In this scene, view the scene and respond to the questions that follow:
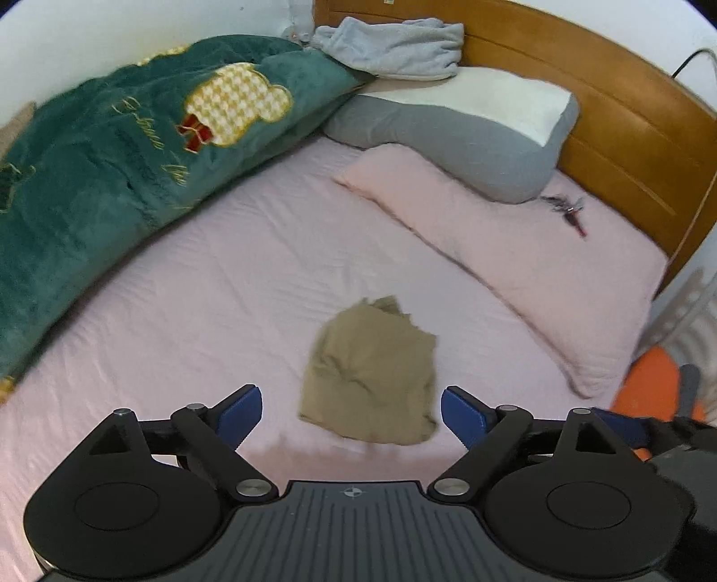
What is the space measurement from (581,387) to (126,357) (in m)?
0.74

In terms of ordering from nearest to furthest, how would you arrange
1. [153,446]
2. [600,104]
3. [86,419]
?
[153,446] → [86,419] → [600,104]

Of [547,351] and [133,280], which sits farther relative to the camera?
[133,280]

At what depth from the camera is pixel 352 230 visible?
644mm

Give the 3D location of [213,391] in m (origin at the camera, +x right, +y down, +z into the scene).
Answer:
(-0.198, 0.121, 0.444)

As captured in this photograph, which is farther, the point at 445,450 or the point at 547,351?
the point at 547,351

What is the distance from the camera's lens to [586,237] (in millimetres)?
521

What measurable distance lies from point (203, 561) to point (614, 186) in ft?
2.87

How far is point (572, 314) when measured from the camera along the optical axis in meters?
0.46

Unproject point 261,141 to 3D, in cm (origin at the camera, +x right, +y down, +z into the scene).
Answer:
(-20.0, -36.8, 66.2)

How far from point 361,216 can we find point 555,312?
41.6 cm

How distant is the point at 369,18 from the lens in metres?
0.77

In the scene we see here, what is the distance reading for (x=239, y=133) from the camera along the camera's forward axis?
24.07 inches

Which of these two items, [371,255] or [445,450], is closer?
[445,450]

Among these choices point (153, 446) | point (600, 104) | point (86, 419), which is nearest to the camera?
point (153, 446)

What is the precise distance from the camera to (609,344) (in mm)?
427

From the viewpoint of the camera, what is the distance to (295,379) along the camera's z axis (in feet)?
1.51

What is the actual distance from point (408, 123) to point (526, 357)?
545mm

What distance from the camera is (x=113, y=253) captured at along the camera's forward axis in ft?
1.73

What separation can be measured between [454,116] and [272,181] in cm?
43.9

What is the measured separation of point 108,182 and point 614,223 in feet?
3.34

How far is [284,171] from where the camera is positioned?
772 mm

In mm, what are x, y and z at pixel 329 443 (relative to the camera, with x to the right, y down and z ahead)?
(-29, 177, 408)
